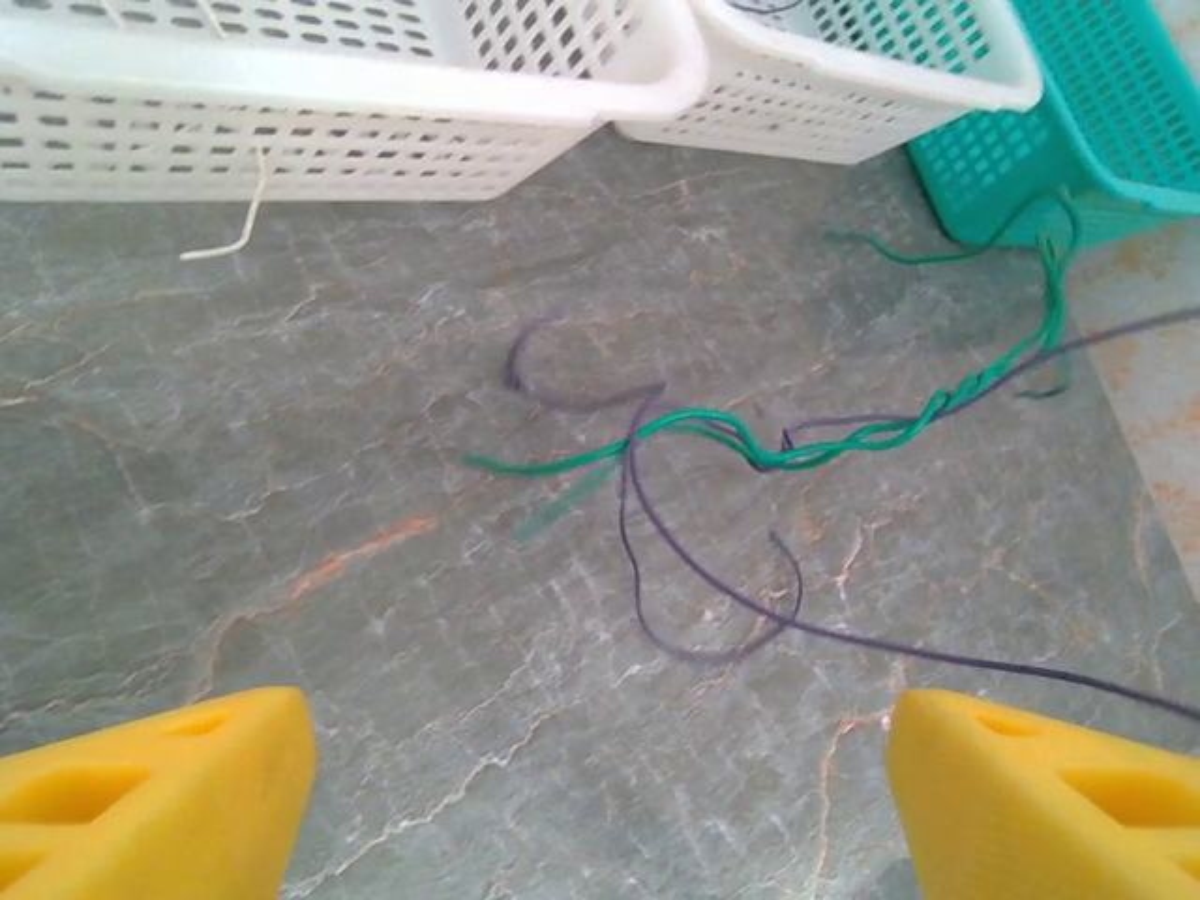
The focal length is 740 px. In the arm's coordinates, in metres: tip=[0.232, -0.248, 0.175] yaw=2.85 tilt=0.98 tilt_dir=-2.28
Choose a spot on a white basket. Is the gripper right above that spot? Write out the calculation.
White basket: at (818, 79)
Going straight down, the gripper lands at: (333, 755)
Offset right in the image ≈ 0.149 m
Offset up in the image ≈ 0.269 m
Image right, in the arm's axes = (cos(yaw), sin(yaw)) = (cos(2.85), sin(2.85)) = (-0.958, 0.287)
Image up, in the arm's axes = (-sin(yaw), cos(yaw)) = (-0.287, -0.958)
Move = offset right × image right + offset up × image up = 0.149 × (-0.958, 0.287) + 0.269 × (-0.287, -0.958) = (-0.220, -0.215) m
New position = tip + move = (0.232, -0.248) + (-0.220, -0.215) = (0.012, -0.463) m
Length of the move = √((-0.220)² + (-0.215)²) = 0.308 m
Lined up (within 0.02 m)? 0.308 ≥ 0.02, so no
